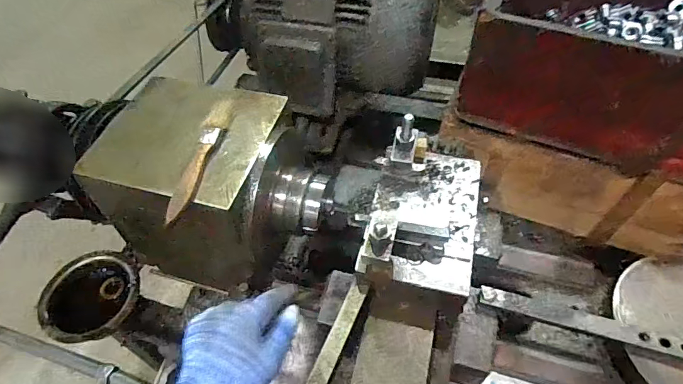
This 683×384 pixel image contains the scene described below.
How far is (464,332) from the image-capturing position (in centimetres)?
45.1

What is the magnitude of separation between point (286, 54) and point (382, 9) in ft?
0.51

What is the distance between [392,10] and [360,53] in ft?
0.25

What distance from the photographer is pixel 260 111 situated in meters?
0.44

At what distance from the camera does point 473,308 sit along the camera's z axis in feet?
1.53

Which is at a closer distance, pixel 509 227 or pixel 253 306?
pixel 253 306

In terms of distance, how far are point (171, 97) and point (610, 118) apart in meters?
0.51

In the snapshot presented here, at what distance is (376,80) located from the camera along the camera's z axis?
0.67m

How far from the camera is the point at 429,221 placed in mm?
469

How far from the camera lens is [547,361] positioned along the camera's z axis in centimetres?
44.4

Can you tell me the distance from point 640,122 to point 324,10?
0.43 m

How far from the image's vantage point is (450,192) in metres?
0.49

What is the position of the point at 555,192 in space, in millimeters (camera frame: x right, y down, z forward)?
(302, 0, 623)

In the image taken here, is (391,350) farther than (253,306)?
Yes

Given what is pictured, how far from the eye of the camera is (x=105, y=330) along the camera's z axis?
557 millimetres

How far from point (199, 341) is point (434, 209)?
0.28m

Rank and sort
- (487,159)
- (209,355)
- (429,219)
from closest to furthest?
(209,355) → (429,219) → (487,159)

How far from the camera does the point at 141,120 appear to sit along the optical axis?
0.43 metres

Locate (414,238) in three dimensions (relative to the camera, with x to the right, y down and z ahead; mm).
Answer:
(74, 48, 440)

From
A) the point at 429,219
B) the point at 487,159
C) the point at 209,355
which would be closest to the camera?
the point at 209,355

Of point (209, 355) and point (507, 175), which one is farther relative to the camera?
point (507, 175)

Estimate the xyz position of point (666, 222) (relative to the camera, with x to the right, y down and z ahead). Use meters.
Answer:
(0.429, 0.039, 0.591)

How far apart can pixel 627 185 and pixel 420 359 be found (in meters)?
0.37
